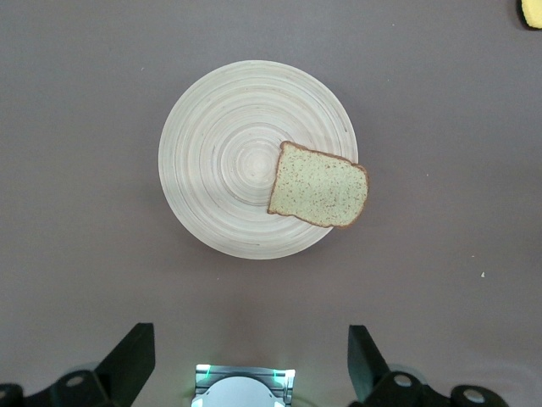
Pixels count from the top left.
**Question:** By how much, and which way, is the bread at pixel [320, 188] off to the side of the gripper?
**Answer:** Right by 8.0cm.

**Question:** Does the robot need to move its hand up or down, as its camera sees things, to point at the plate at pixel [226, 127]?
**Answer:** Up.

**Question:** how far forward along the approach axis is the bread at pixel [320, 188] relative to the finger tips
**Answer:** 33.4cm.

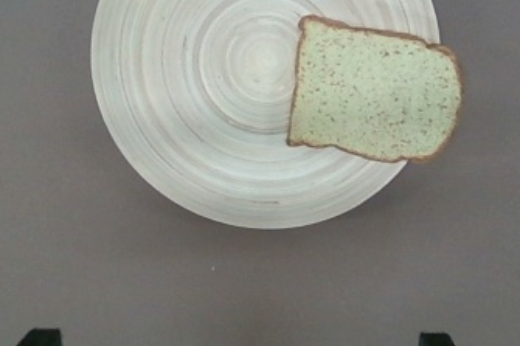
**Question:** By how much, and which way, is the bread at pixel [377, 93] off to the side of the gripper?
**Answer:** Right by 9.1cm.

**Question:** Does the robot need to move its hand up or down, as its camera sees things, to point at the plate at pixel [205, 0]?
**Answer:** Up.

**Question:** how far forward along the approach axis is the bread at pixel [377, 93] relative to the finger tips
**Answer:** 34.5cm.

